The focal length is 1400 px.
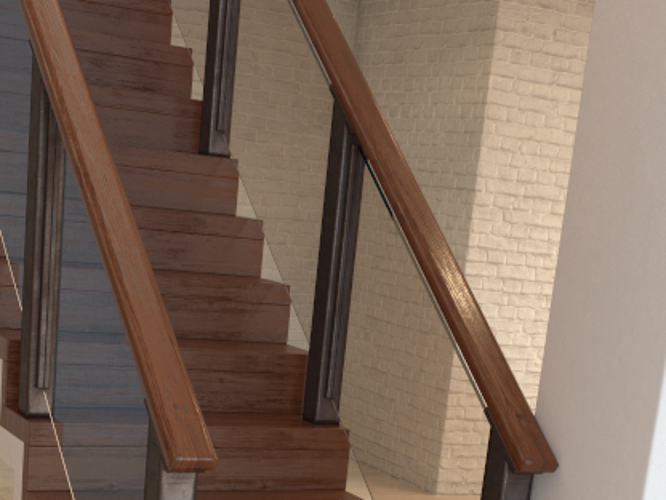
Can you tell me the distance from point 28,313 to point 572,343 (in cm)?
149

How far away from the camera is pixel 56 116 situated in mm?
3667

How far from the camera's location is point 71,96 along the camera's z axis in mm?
3706

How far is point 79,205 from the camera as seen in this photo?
143 inches

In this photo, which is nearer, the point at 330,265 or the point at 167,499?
the point at 167,499

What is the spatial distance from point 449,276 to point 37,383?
45.4 inches

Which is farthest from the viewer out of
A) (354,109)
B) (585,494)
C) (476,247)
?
(476,247)

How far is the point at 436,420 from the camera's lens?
3.74 meters

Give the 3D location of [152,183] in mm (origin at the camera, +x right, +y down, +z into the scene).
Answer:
(-614, -214, 4978)

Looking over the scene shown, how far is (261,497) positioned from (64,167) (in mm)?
1063

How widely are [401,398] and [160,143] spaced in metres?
1.73

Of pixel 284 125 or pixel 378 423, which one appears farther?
pixel 284 125

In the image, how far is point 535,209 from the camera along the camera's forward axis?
26.5 ft

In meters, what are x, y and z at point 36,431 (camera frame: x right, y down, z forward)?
(-0.81, 0.48, 3.81)

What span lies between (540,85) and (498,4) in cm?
49

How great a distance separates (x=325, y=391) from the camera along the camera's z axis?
14.0 ft

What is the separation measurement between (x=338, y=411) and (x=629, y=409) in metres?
1.27

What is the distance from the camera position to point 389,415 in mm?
3960

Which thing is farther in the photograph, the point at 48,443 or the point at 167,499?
the point at 48,443

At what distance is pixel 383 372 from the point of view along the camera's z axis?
4.01m

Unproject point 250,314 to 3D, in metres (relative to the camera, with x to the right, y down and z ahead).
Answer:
(-0.27, 0.21, 4.63)

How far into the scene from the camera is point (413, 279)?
391 centimetres

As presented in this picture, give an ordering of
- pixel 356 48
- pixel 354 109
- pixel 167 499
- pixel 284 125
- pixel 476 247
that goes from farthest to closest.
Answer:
pixel 356 48 → pixel 476 247 → pixel 284 125 → pixel 354 109 → pixel 167 499
